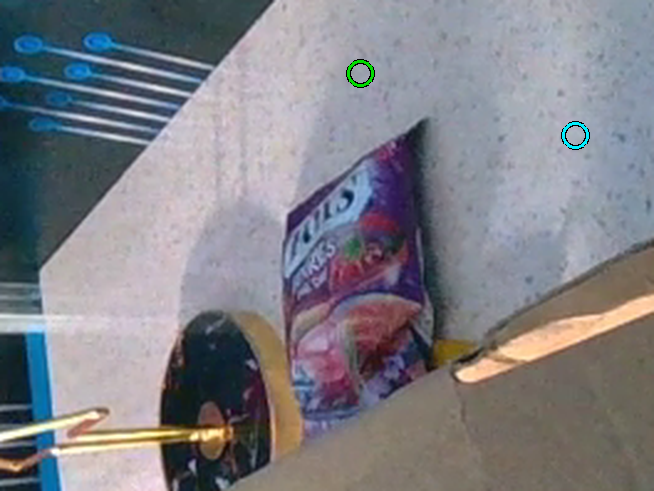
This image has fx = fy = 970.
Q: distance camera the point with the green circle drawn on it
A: Close to 55.3cm.
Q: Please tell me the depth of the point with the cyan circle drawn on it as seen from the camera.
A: Looks like 41.9cm.
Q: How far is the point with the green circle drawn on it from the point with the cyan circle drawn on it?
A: My estimate is 16.8cm.
